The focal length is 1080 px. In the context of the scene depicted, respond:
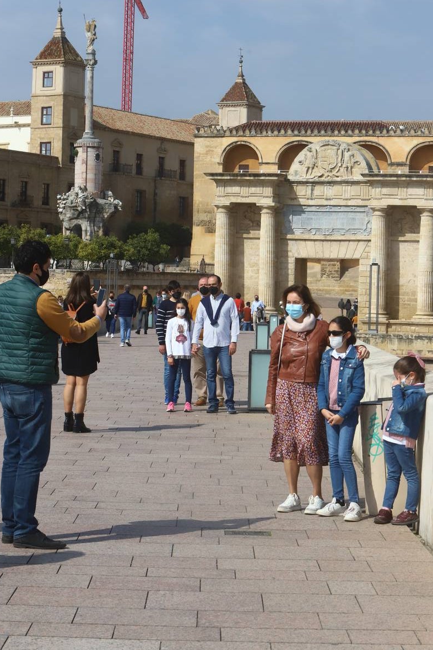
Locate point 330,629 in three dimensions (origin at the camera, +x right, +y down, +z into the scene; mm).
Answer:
(526, 1410, 5018)

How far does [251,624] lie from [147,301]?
30.5m

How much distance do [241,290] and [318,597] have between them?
3449 cm

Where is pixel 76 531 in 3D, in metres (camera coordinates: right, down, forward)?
(-0.90, 1.33, 6.98)

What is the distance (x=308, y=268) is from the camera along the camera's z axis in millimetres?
70132

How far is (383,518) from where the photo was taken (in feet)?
24.3

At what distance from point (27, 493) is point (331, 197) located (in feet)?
106

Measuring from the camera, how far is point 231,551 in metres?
6.53

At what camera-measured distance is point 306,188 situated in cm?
3851

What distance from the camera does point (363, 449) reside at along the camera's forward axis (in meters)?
8.31

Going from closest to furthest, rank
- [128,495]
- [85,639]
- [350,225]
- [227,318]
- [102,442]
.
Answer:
[85,639]
[128,495]
[102,442]
[227,318]
[350,225]

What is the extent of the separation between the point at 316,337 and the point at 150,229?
7143 centimetres

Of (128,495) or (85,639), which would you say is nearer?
(85,639)

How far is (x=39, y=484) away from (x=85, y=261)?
4365 centimetres

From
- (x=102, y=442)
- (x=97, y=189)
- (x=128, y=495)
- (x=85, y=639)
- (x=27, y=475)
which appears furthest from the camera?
(x=97, y=189)

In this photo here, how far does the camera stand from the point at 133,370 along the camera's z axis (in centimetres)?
2047

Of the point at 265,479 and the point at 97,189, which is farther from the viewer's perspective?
the point at 97,189

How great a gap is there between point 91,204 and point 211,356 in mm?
50074

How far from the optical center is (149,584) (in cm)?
572

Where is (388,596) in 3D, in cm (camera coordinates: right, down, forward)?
(89, 140, 560)

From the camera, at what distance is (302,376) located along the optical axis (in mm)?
7752

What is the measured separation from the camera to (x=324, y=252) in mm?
38232
